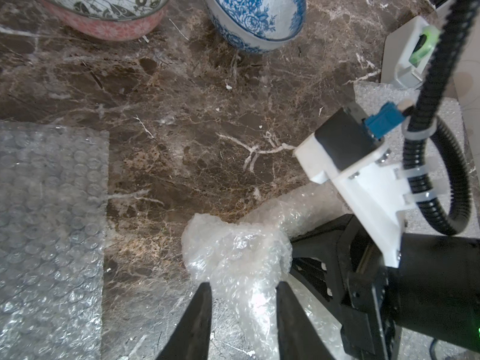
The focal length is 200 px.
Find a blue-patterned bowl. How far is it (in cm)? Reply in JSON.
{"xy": [256, 25], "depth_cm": 25.0}
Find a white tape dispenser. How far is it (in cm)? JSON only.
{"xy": [409, 55], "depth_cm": 32.8}
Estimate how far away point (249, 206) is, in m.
0.23
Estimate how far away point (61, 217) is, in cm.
16.0
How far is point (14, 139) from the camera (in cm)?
15.5
